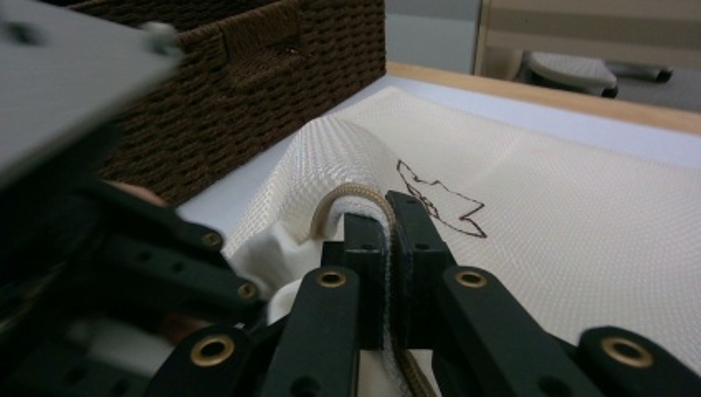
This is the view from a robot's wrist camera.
The estimated depth of pixel (425, 321) from the camera is 79 millimeters.
Pixel (220, 71) is at a depth of 282 millimeters.
The photo places pixel (691, 286) at a depth of 189 millimeters.
Comparing pixel (539, 159) with pixel (653, 245), the object at greater depth is pixel (539, 159).
Looking through the camera, pixel (382, 267) is about 81 millimeters away.
The z-distance from the camera to pixel (331, 263) is 87 millimeters.
